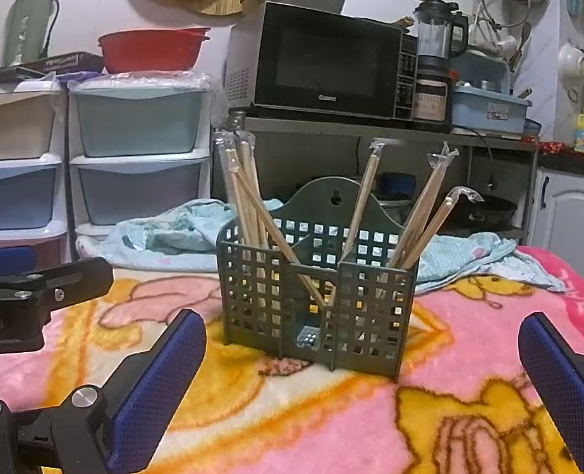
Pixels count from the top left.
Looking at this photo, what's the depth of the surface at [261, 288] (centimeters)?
34.2 cm

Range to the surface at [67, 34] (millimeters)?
912 mm

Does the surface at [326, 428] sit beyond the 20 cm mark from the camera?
yes

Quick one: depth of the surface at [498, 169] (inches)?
57.8 in

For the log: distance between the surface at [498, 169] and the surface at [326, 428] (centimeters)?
153.9 cm

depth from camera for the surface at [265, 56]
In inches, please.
32.5 in

